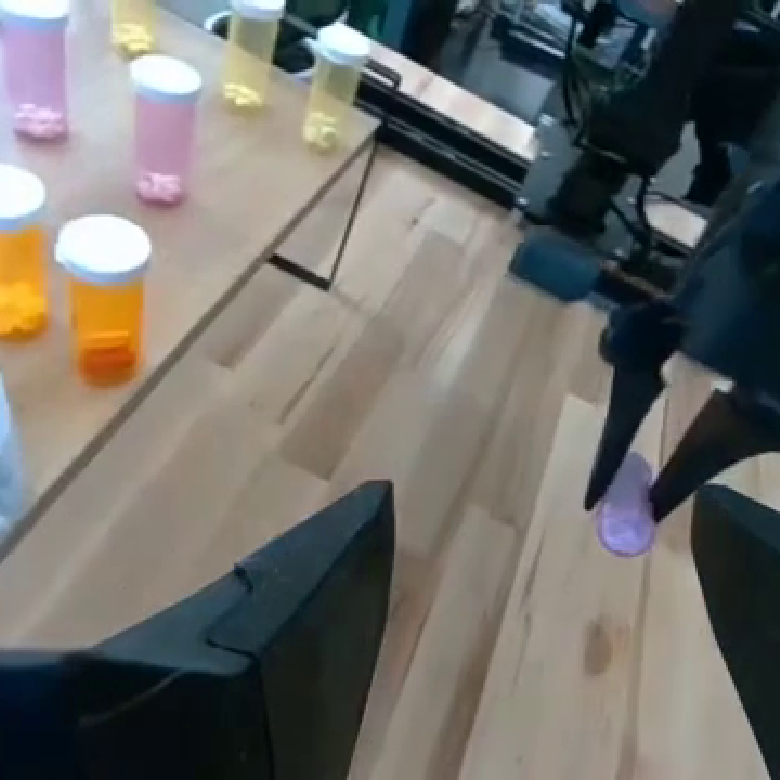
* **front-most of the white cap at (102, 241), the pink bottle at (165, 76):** The white cap
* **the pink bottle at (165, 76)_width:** 24 mm
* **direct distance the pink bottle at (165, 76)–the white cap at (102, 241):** 106 mm
